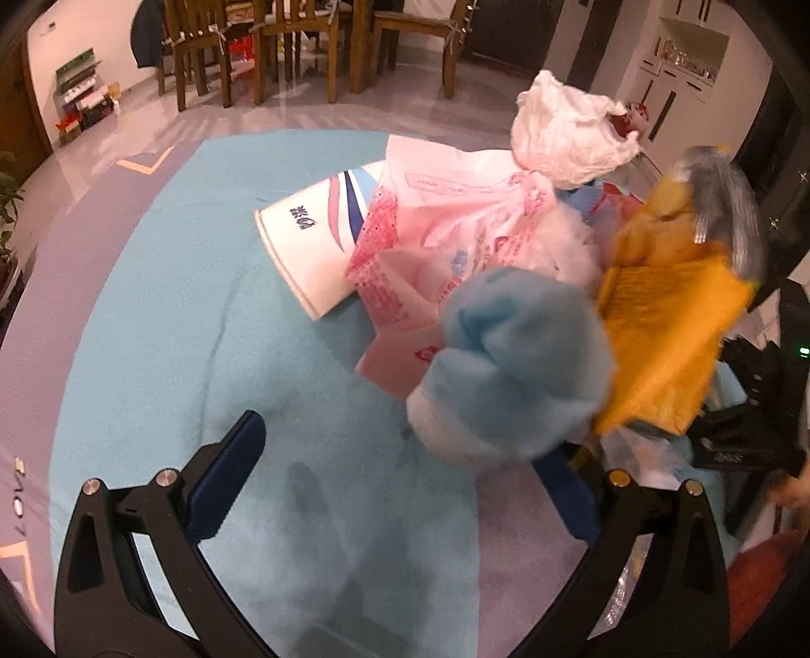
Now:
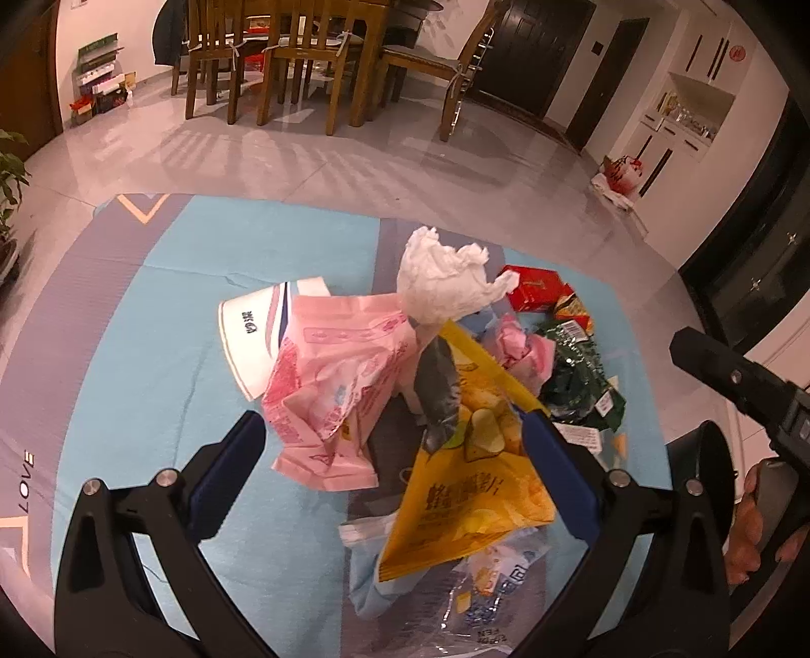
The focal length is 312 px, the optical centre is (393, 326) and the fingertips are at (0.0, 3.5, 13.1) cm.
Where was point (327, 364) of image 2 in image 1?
[439, 222]
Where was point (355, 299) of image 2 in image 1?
[465, 155]
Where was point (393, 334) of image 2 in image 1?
[522, 186]
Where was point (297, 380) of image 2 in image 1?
[396, 244]
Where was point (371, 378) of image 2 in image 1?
[506, 228]
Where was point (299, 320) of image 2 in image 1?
[398, 164]
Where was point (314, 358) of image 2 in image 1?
[422, 206]
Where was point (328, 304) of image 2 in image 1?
[434, 152]
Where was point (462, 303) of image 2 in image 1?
[598, 157]
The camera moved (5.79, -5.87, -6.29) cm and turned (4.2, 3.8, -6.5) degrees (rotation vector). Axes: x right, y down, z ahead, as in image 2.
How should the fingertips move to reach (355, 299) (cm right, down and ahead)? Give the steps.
Same point in image 1: (465, 155)
Lens distortion: too large to triangulate
Depth ≈ 19.6 cm
Right of the camera = (x - centre x) * depth / focal length = (355 - 393) * 19.6 / 312 = -2.4 cm
Down from the camera = (y - centre y) * depth / focal length = (299 - 326) * 19.6 / 312 = -1.7 cm
Offset = (right, down, depth) - fingertips = (-2.4, -1.7, 19.6) - (0.0, 3.5, 13.1) = (-2.4, -5.2, 6.5) cm
Would closing now pinch that exact spot? no
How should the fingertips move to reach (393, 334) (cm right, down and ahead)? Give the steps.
Same point in image 1: (522, 186)
Lens distortion: too large to triangulate
Depth ≈ 18.3 cm
Right of the camera = (x - centre x) * depth / focal length = (393 - 393) * 18.3 / 312 = 0.0 cm
Down from the camera = (y - centre y) * depth / focal length = (334 - 326) * 18.3 / 312 = 0.5 cm
Offset = (right, down, depth) - fingertips = (0.0, 0.5, 18.3) - (0.0, 3.5, 13.1) = (0.0, -3.0, 5.2) cm
Would closing now pinch that exact spot? no
